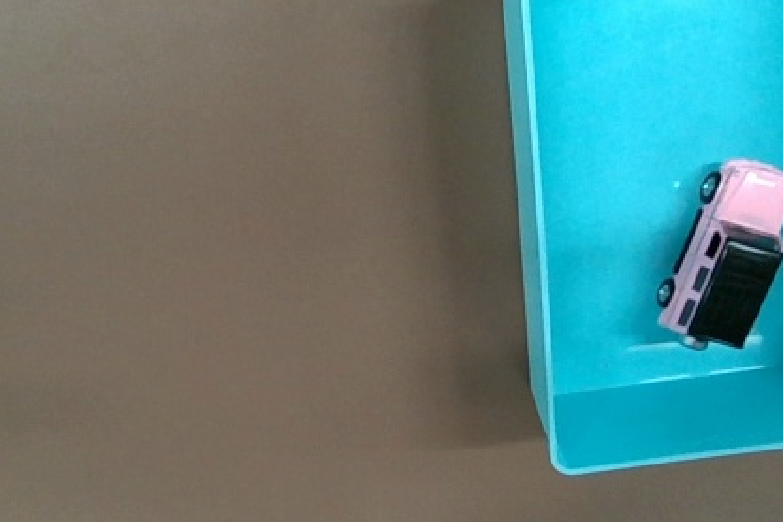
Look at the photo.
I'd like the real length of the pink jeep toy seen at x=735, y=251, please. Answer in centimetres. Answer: I'd put the pink jeep toy seen at x=735, y=251 at 13.2 cm.
